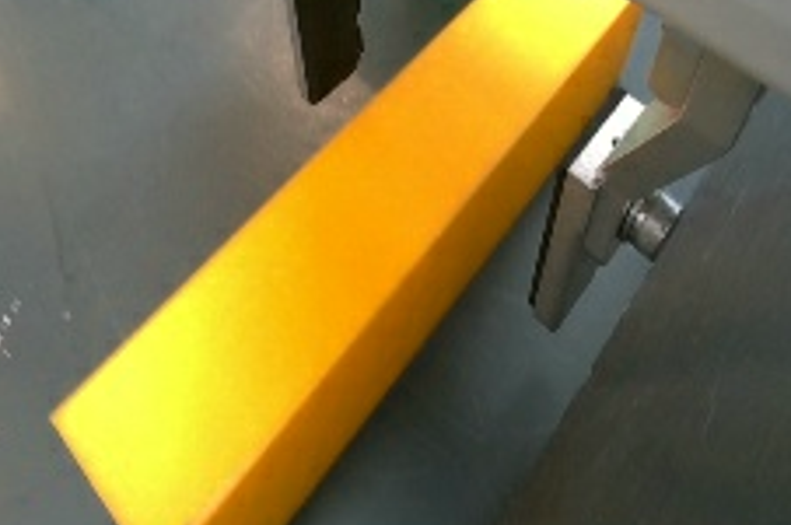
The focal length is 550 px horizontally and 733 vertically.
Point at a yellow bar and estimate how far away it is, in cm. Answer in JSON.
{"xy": [204, 435], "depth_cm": 11.1}
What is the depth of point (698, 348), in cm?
12.9
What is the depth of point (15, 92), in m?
0.20
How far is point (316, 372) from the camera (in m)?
0.12
